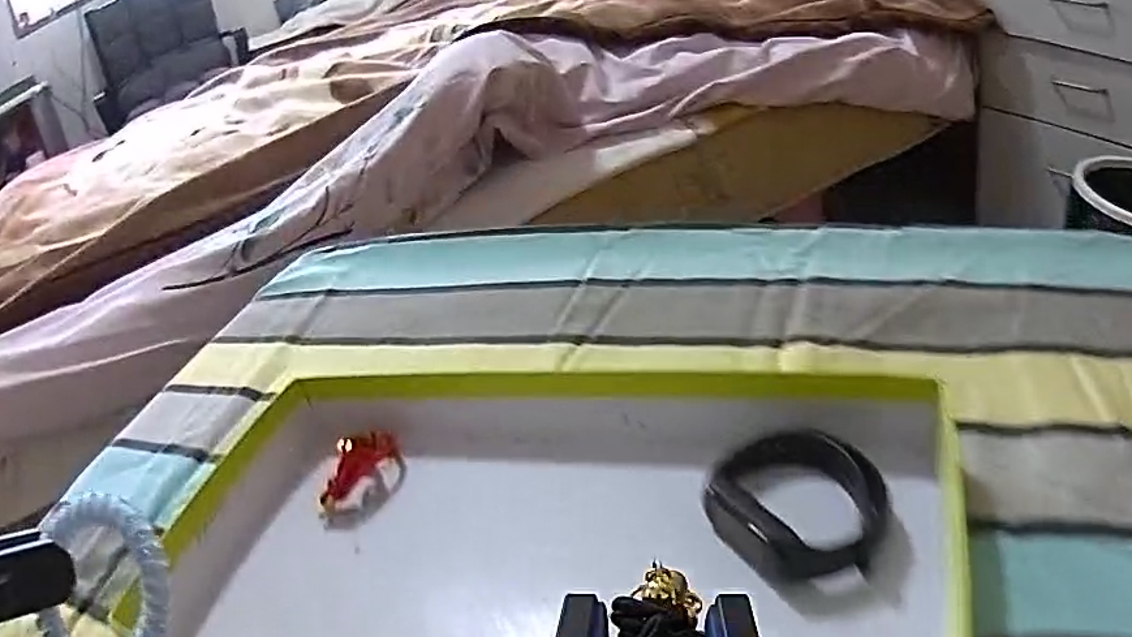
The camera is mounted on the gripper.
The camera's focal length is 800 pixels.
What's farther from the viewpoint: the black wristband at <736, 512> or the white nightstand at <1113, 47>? the white nightstand
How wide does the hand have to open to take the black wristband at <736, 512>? approx. 2.3 in
